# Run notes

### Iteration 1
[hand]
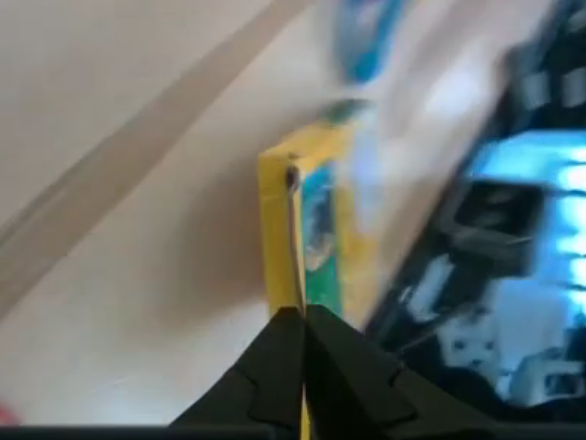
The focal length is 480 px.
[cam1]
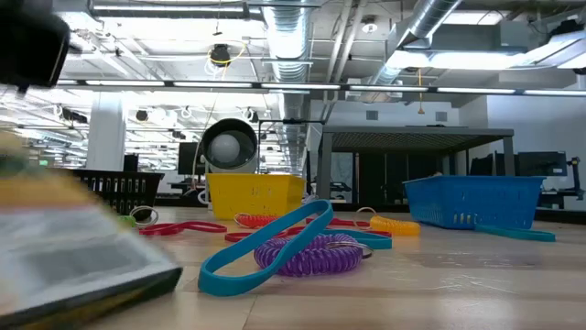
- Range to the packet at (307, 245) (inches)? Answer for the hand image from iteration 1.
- Roughly 4.8 inches.
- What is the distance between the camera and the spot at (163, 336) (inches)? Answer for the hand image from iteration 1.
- Roughly 5.6 inches.

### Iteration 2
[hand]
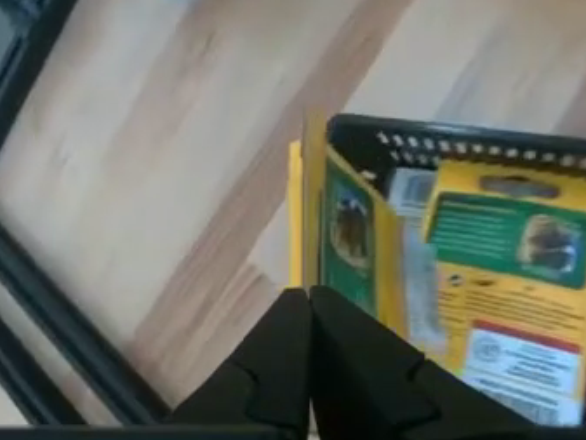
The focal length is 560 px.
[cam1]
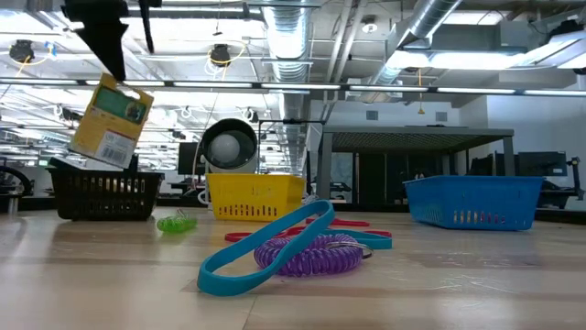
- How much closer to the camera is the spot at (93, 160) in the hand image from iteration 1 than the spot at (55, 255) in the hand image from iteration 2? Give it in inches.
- 10.8 inches.
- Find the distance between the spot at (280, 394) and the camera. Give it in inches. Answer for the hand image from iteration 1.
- Roughly 2.5 inches.
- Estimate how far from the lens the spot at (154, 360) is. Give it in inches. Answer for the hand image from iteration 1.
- Roughly 5.5 inches.
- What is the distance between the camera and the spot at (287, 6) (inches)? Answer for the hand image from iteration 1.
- Roughly 6.6 inches.
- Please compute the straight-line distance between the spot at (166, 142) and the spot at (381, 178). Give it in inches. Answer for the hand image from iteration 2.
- Roughly 6.0 inches.
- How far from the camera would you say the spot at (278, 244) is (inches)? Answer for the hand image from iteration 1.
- Roughly 4.5 inches.
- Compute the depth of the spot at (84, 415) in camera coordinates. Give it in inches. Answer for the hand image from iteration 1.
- Roughly 4.9 inches.
